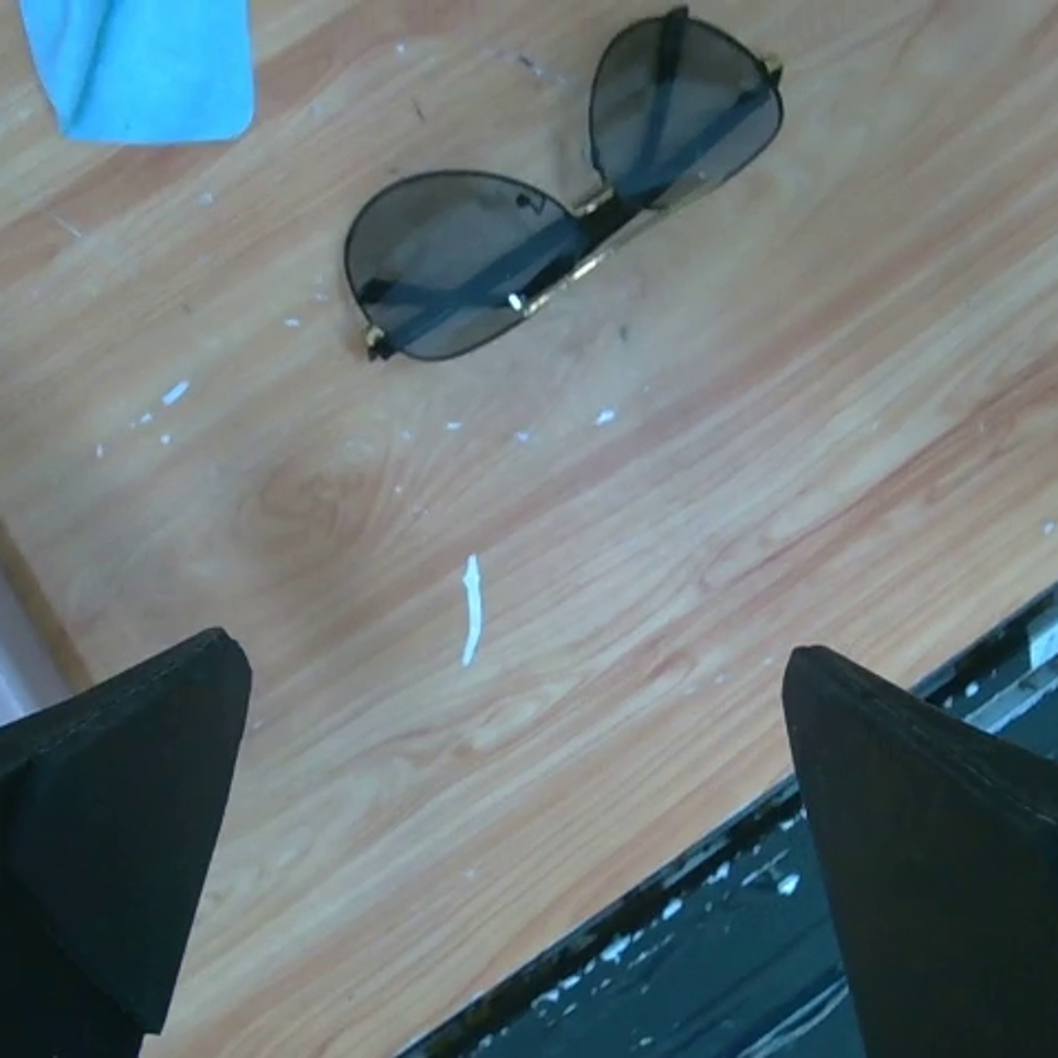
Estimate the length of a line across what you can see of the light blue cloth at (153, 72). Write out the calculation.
True span ≈ 5.4 cm
Endpoints: (38, 72), (252, 72)
Span in the image = 252 - 38 = 214 px
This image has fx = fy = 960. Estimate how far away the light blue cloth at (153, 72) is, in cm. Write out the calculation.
Distance = focal length · true span / span in the image = 960 · 5.4 / 214 = 24.2 cm
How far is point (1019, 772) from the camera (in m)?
0.092
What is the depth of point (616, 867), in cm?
31.4
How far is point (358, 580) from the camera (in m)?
0.284
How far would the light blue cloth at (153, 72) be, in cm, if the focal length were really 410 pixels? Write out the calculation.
Distance = focal length · true span / span in the image = 410 · 5.4 / 214 = 10.3 cm
